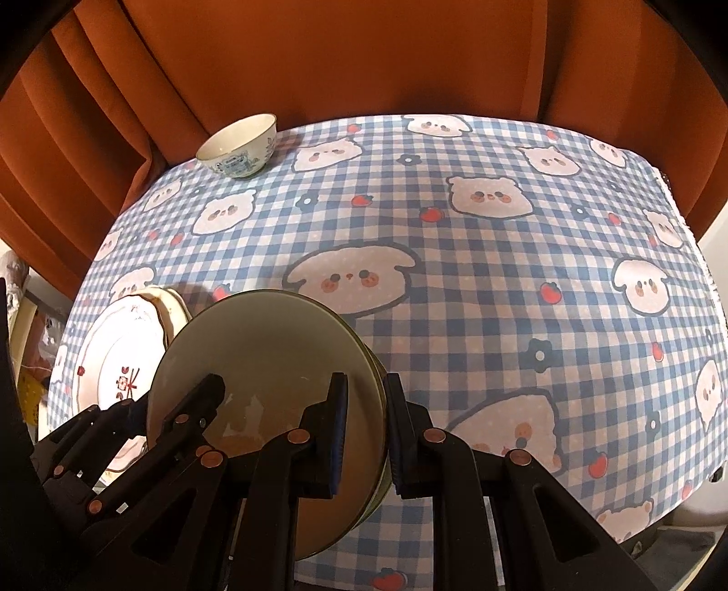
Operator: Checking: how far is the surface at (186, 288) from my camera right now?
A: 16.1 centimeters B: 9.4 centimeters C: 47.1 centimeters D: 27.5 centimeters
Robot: D: 27.5 centimeters
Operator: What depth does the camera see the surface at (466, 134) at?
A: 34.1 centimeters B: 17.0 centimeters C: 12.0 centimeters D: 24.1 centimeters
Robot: A: 34.1 centimeters
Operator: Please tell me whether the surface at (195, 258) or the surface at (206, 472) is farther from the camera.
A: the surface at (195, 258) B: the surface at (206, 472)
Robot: A: the surface at (195, 258)
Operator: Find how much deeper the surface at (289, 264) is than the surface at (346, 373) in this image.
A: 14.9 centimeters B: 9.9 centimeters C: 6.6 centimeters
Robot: A: 14.9 centimeters
